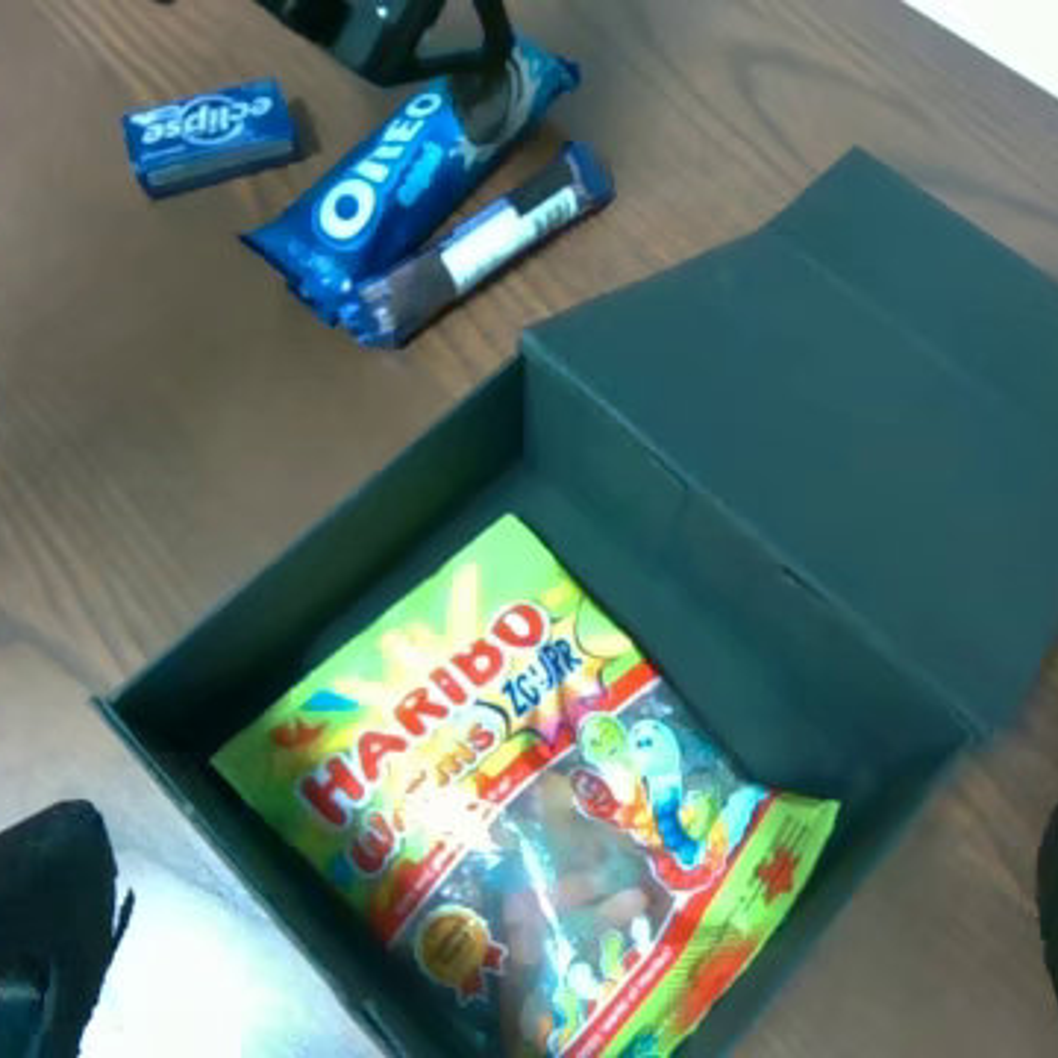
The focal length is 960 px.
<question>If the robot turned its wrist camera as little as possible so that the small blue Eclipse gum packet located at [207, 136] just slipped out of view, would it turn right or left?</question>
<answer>right</answer>
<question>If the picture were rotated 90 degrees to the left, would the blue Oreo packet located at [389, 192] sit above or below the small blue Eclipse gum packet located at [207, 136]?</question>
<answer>above</answer>
